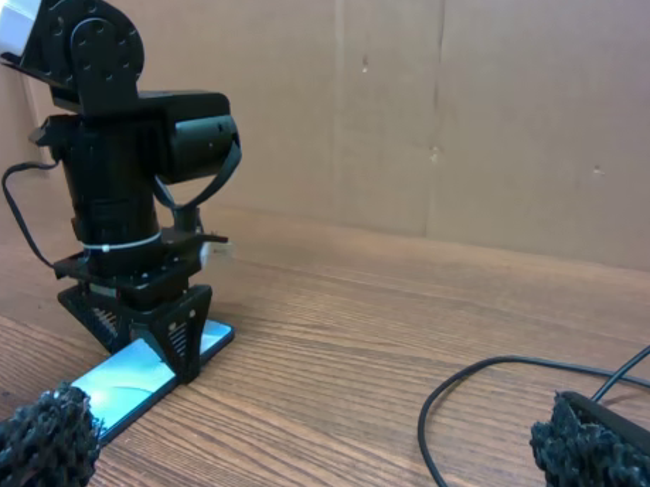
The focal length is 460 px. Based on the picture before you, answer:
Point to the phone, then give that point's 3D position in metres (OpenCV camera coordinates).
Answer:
[142,367], at (-0.153, 0.104, 0.386)

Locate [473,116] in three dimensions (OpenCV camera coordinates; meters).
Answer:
(0.186, -0.158, 0.571)

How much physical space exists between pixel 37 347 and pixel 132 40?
1.023 feet

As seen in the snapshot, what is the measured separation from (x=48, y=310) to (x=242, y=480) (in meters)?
0.33

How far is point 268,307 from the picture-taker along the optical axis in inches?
19.31

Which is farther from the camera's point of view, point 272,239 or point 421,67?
point 272,239

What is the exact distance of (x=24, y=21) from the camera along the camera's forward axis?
256 mm

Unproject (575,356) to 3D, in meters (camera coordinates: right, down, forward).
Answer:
(0.220, 0.099, 0.399)

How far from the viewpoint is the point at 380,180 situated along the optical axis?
0.66 meters

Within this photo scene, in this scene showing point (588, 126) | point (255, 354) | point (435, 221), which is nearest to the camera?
point (255, 354)

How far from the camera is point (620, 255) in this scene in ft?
1.79

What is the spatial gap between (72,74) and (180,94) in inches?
2.98

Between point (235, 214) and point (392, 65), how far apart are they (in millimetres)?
342

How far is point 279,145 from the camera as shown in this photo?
712mm

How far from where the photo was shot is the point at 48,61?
269 millimetres

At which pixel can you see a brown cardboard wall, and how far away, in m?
[519, 106], 0.544 m

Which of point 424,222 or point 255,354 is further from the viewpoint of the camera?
point 424,222

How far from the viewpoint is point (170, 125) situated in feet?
1.08

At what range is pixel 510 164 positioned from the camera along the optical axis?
0.57 meters
